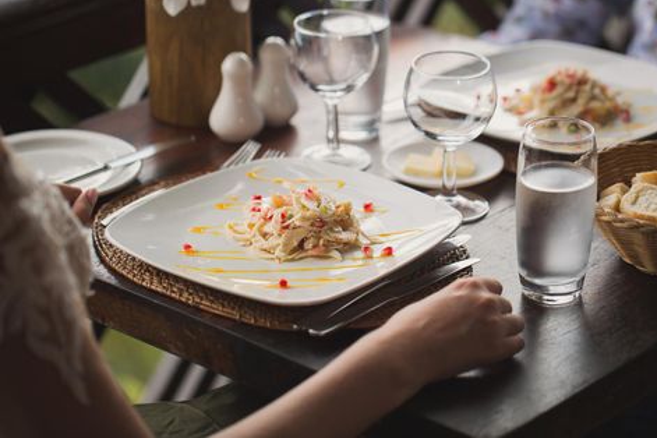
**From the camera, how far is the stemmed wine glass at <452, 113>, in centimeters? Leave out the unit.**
166.8

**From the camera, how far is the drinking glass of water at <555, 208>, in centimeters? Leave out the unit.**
152.0

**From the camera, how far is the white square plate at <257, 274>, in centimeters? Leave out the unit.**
156.1

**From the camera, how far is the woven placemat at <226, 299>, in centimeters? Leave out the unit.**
154.6

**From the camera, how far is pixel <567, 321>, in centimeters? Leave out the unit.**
152.6

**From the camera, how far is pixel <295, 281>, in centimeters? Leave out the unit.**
154.6

